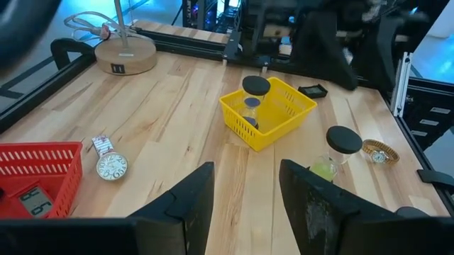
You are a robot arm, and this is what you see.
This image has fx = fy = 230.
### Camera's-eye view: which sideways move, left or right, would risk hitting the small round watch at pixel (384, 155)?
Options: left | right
right

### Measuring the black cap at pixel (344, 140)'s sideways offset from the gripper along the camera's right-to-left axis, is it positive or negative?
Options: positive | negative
negative

